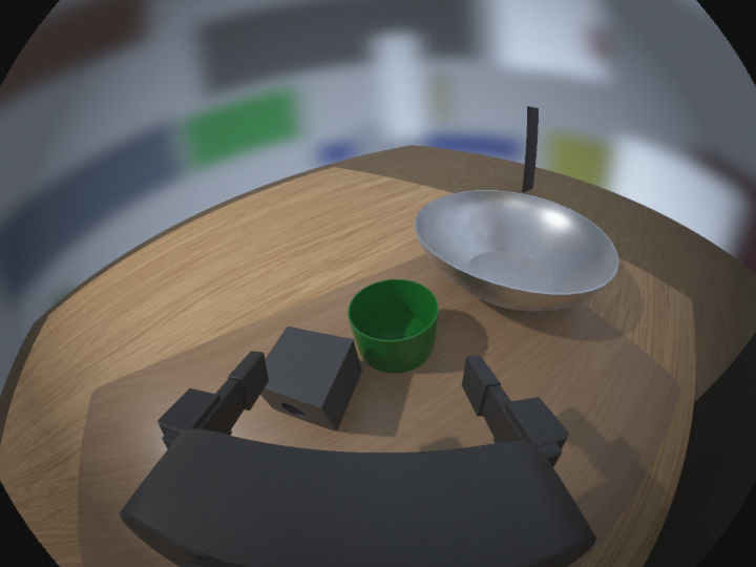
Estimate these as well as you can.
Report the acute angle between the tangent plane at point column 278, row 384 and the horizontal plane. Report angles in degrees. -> 0
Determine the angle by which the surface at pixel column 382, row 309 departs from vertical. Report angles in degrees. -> 3
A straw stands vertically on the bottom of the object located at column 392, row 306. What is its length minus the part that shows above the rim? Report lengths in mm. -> 46
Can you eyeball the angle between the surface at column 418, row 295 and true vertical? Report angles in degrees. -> 1
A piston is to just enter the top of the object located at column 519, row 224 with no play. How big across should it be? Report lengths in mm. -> 248
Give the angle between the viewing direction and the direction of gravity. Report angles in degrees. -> 53
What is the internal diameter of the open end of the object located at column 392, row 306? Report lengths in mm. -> 77
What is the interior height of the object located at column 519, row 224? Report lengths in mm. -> 73
